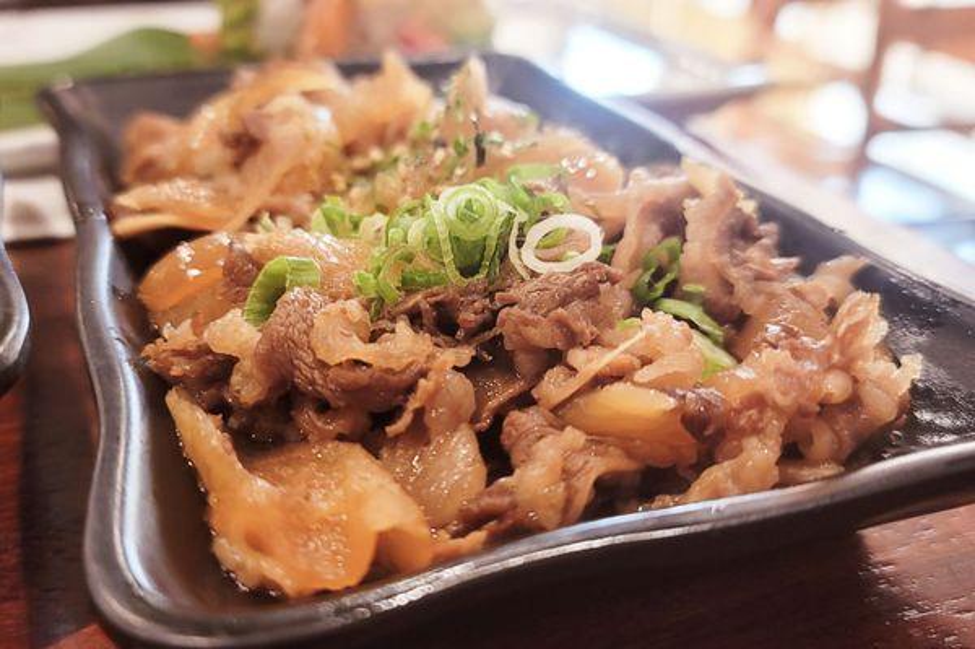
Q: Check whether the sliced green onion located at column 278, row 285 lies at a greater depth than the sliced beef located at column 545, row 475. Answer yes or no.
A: Yes.
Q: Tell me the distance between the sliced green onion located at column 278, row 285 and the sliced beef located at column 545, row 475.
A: Estimated: 81 millimeters.
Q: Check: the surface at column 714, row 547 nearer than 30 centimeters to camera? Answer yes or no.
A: Yes.
